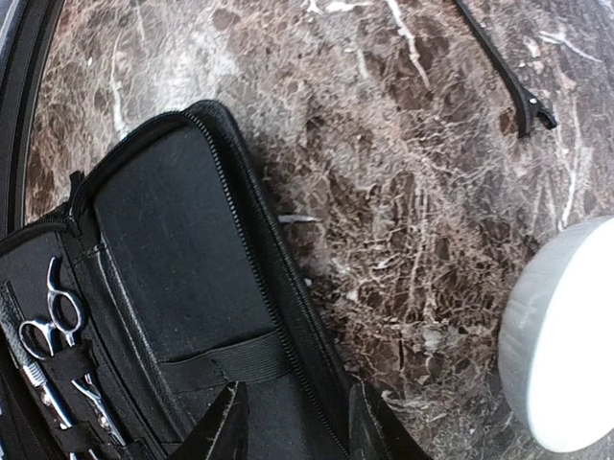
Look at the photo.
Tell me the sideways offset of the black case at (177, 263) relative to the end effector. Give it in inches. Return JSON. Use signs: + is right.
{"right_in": -2.1}
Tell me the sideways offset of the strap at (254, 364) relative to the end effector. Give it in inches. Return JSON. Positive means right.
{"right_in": -0.7}
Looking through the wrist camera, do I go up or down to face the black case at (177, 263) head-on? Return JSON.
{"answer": "up"}
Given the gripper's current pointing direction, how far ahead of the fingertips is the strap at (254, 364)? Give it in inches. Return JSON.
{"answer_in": 1.2}
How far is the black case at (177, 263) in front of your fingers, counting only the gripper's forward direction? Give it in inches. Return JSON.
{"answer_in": 2.1}
